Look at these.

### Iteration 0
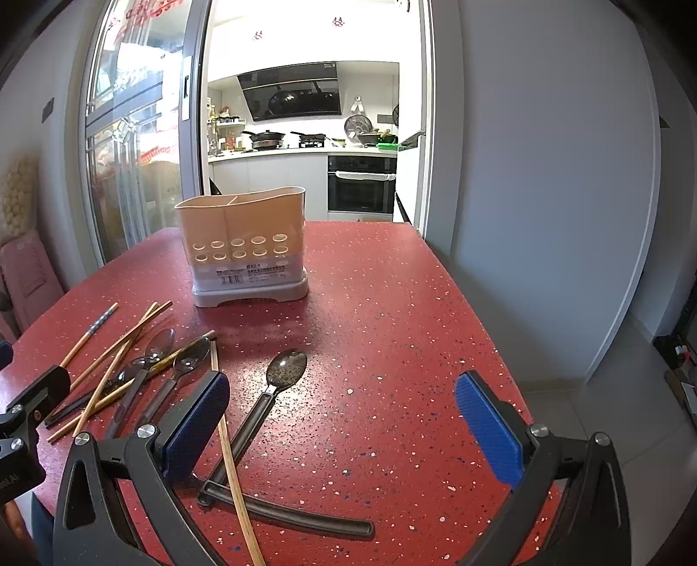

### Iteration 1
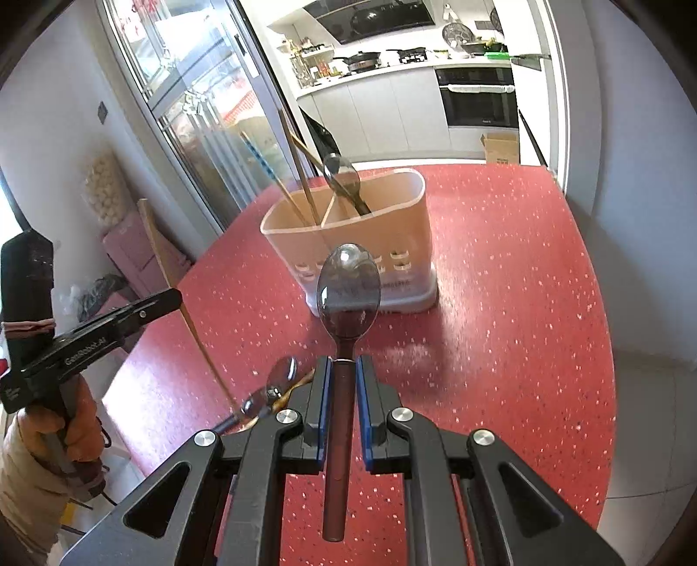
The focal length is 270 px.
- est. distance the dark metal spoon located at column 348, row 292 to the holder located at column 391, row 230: 10 cm
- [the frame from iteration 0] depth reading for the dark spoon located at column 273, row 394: 18 cm
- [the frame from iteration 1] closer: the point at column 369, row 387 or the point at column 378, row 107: The point at column 369, row 387
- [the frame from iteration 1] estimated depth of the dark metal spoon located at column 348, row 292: 14 cm
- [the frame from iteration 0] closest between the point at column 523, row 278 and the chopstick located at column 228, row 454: The chopstick located at column 228, row 454
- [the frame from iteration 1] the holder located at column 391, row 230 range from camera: 22 cm
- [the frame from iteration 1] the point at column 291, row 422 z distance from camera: 8 cm
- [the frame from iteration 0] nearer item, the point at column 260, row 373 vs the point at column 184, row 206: The point at column 260, row 373
